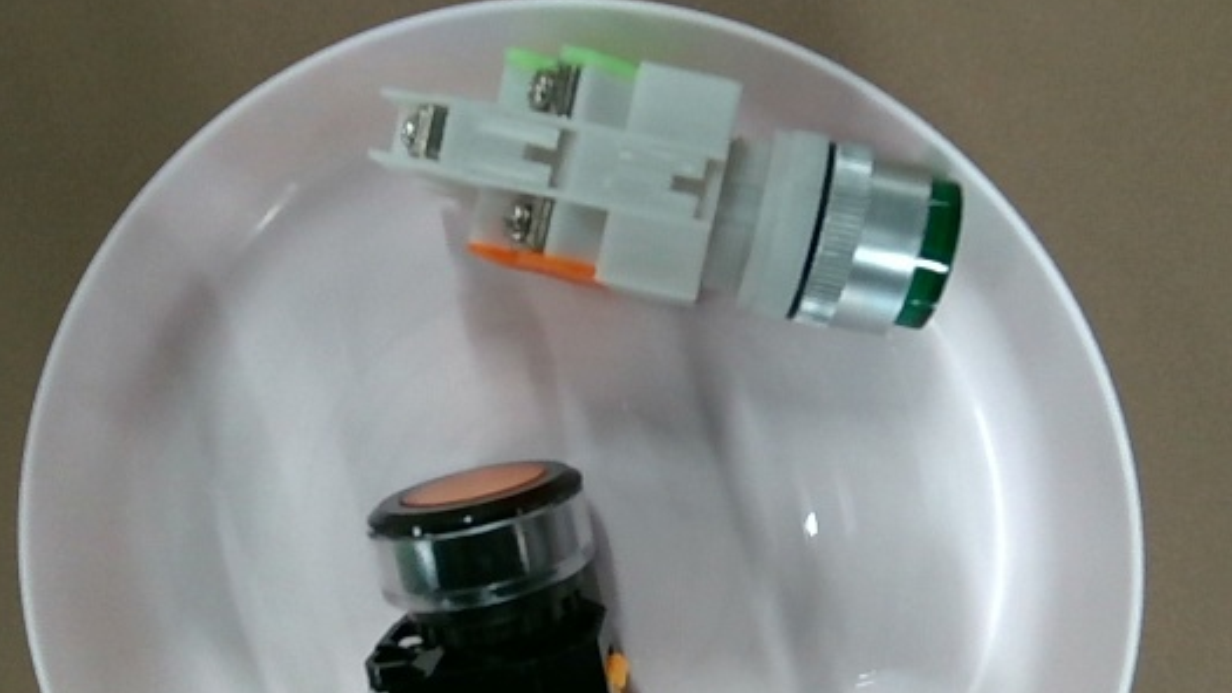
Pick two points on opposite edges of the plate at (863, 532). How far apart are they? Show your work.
Physical size ≈ 18.1 cm
Edges: (22, 490), (1134, 490)
Apparent size = 1134 − 22 = 1112 px
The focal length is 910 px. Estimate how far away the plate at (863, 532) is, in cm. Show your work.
Distance = focal length × physical size ÷ apparent size = 910 × 18.1 ÷ 1112 = 14.8 cm
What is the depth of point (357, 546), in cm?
16.8
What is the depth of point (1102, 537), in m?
0.145
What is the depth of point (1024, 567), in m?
0.154
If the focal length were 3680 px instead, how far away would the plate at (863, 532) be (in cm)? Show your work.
Distance = focal length × physical size ÷ apparent size = 3680 × 18.1 ÷ 1112 = 59.9 cm
